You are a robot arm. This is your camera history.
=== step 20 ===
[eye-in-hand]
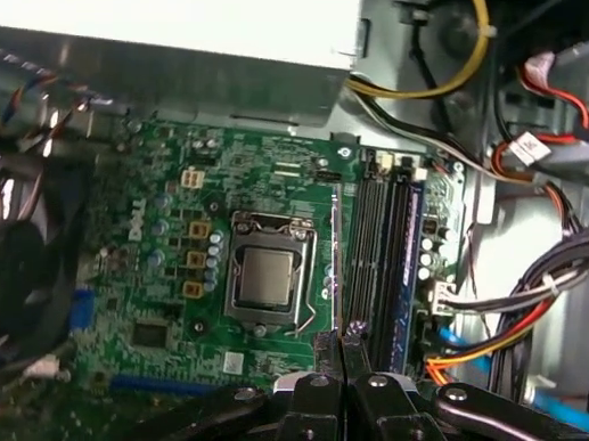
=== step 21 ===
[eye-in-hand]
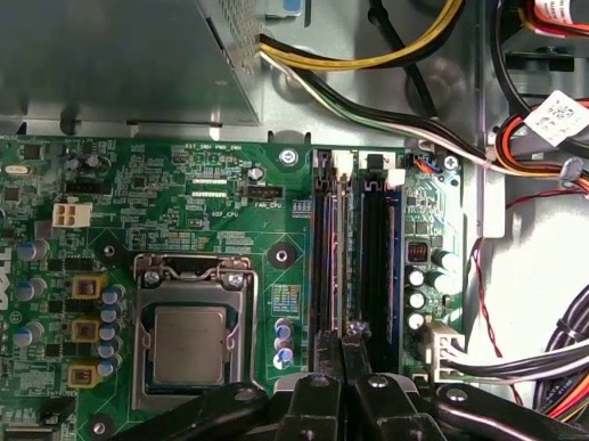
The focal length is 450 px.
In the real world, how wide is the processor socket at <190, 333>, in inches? 1.2 inches
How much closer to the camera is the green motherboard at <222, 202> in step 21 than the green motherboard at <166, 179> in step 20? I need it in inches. 3.2 inches
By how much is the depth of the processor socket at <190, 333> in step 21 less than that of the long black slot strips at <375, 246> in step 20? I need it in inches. 3.5 inches
